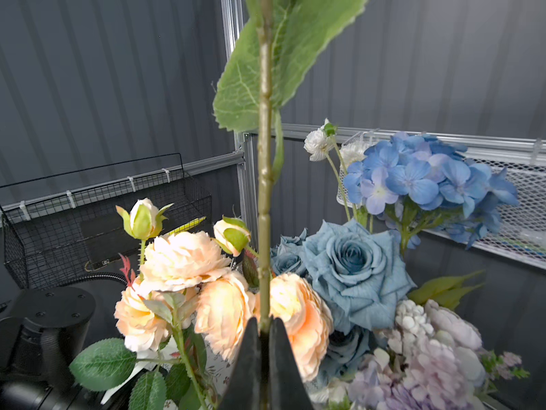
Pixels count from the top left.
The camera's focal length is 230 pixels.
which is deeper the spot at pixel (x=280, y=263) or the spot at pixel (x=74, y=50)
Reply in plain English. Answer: Depth comparison of the spot at pixel (x=280, y=263) and the spot at pixel (x=74, y=50): the farther is the spot at pixel (x=74, y=50).
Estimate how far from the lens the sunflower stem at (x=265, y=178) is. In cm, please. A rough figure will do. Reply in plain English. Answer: From the look of it, the sunflower stem at (x=265, y=178) is 8 centimeters from the camera.
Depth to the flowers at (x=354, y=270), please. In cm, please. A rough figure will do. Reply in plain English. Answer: From where the picture was taken, the flowers at (x=354, y=270) are about 20 centimeters away.
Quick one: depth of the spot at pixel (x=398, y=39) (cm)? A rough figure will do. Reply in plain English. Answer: Along the camera's viewing axis, the spot at pixel (x=398, y=39) is 42 centimeters out.
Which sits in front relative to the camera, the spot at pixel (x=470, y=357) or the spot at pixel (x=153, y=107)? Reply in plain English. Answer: Between the spot at pixel (x=470, y=357) and the spot at pixel (x=153, y=107), the one more in the foreground is the spot at pixel (x=470, y=357).
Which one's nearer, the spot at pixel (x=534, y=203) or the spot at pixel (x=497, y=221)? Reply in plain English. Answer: Measured from the camera, the closer of the spot at pixel (x=534, y=203) and the spot at pixel (x=497, y=221) is the spot at pixel (x=497, y=221).
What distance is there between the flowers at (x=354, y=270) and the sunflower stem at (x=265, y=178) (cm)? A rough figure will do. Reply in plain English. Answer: Taking depth into account, the flowers at (x=354, y=270) and the sunflower stem at (x=265, y=178) are 15 centimeters apart.
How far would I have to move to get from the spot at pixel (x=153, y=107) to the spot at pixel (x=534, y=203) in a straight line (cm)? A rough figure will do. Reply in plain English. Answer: The segment joining the spot at pixel (x=153, y=107) and the spot at pixel (x=534, y=203) has a length of 75 centimeters.
